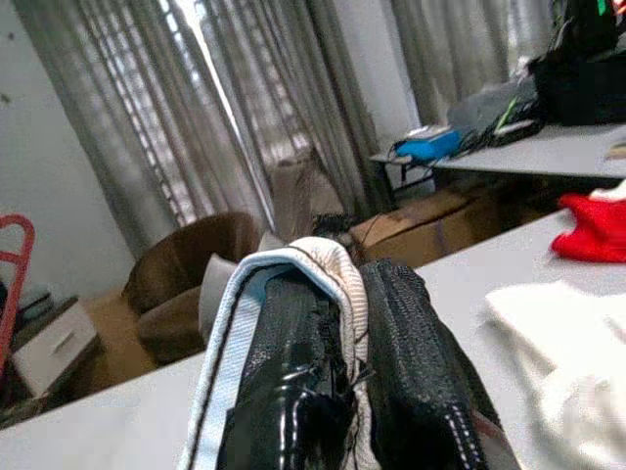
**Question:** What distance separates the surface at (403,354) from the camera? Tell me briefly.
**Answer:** Around 0.063 m.

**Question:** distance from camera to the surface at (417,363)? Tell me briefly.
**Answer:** The depth is 0.061 m.

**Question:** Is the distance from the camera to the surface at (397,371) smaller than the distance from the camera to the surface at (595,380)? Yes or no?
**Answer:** Yes.

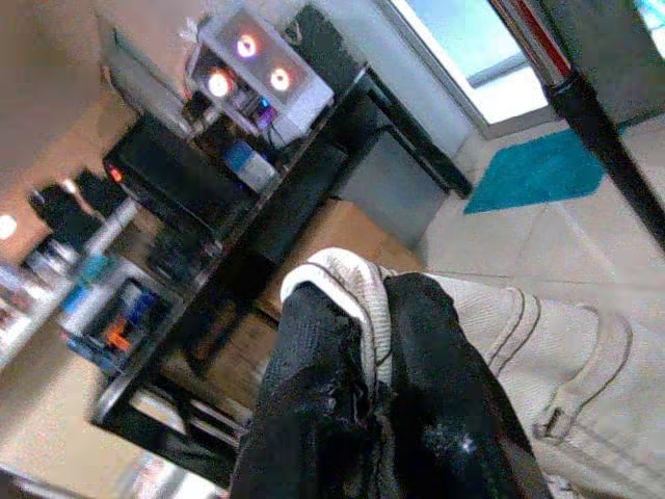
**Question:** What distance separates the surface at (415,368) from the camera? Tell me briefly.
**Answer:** Around 0.066 m.

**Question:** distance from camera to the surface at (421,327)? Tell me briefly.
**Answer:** The depth is 0.072 m.

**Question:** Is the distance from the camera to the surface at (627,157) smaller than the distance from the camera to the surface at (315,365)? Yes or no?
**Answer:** No.

